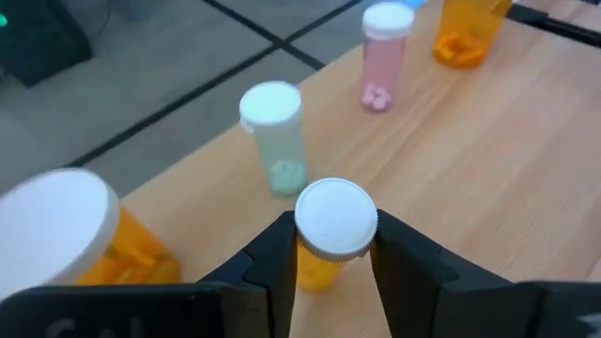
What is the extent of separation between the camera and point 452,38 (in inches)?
8.37

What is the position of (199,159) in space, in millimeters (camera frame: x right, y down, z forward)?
(-66, -8, 194)

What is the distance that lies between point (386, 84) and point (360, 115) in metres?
0.03

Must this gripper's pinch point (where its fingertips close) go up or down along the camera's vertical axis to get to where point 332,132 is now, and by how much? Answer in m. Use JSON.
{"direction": "up", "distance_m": 0.045}

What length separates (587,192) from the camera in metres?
0.16

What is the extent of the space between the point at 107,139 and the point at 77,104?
0.42 m

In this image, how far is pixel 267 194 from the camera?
17.6cm

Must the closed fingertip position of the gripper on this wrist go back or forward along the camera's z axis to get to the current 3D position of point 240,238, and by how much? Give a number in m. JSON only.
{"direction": "forward", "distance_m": 0.052}

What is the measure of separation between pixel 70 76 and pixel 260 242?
7.892 feet

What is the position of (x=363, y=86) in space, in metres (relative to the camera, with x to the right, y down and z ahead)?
(0.040, -0.056, 0.201)

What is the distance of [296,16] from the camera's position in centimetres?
210.3

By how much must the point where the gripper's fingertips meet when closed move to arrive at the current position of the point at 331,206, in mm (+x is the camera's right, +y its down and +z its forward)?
(-1, -8, -13)

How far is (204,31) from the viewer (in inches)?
81.76

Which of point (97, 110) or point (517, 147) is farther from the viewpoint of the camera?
point (97, 110)

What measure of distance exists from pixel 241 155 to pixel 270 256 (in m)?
0.13

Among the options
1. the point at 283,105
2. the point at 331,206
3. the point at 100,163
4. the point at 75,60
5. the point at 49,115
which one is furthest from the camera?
the point at 75,60

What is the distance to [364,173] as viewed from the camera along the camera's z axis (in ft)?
0.59

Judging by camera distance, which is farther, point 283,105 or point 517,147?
point 517,147

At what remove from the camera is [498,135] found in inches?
7.23

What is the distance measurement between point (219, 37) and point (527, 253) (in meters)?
2.20

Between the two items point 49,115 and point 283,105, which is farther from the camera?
point 49,115

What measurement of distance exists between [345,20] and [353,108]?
206.3 centimetres

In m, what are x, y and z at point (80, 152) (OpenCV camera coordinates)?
(-1.100, -0.096, 1.483)

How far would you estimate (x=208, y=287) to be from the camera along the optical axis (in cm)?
3.6

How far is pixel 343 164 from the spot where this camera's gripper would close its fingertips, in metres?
0.08

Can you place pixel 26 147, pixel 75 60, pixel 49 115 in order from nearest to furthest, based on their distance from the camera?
pixel 26 147 → pixel 49 115 → pixel 75 60

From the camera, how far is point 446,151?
181 mm
